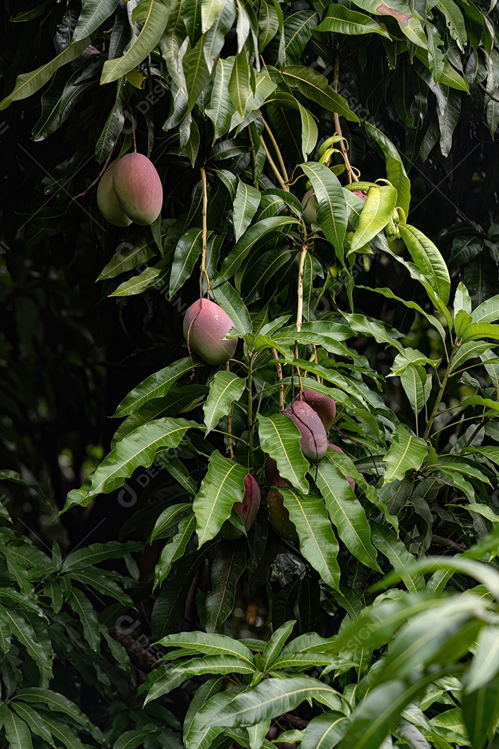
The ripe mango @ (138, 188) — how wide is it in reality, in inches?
3.0 in.
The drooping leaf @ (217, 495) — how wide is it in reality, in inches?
2.5 in.
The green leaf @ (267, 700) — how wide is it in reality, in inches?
1.7 in.
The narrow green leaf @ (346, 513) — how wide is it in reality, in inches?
2.0 in.
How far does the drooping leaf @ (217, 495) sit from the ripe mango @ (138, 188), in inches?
20.9 in.
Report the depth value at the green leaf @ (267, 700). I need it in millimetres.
1341 mm.
